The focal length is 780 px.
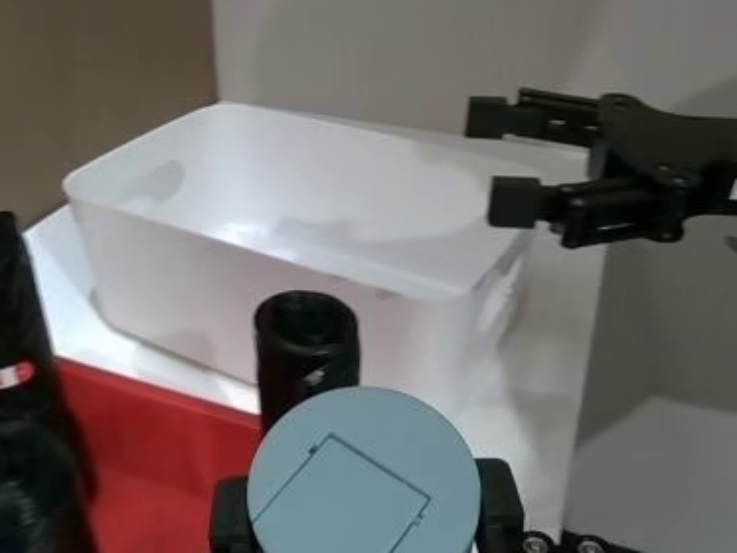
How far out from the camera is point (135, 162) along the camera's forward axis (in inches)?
22.73

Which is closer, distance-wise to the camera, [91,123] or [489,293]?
[489,293]

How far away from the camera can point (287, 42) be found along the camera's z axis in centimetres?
90.4

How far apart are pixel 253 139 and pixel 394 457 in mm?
520

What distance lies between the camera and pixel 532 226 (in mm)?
287

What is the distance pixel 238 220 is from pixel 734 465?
76.0cm

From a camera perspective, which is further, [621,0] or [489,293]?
[621,0]

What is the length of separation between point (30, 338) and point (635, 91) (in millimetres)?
665

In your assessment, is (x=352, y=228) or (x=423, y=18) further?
(x=423, y=18)

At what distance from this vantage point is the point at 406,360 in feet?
1.452

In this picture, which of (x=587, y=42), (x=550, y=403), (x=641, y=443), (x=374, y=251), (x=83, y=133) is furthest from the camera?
(x=641, y=443)

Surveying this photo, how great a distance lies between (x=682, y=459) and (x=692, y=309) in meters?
0.236

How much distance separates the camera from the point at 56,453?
0.248 metres

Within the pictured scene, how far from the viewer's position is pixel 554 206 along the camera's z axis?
0.923 feet

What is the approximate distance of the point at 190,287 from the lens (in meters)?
0.493

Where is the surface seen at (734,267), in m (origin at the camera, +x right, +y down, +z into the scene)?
(0.423, -0.011, 0.919)

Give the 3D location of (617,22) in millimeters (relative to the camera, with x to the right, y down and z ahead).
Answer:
(253, -259, 791)

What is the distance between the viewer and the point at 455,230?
0.625 meters

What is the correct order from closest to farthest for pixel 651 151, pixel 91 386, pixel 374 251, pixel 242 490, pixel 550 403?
1. pixel 242 490
2. pixel 651 151
3. pixel 91 386
4. pixel 550 403
5. pixel 374 251

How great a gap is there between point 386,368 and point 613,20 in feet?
1.703

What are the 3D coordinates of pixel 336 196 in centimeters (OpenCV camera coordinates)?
(-2.7, -6.7, 65.0)

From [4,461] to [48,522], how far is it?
2.3cm

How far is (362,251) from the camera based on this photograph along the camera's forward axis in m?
0.662
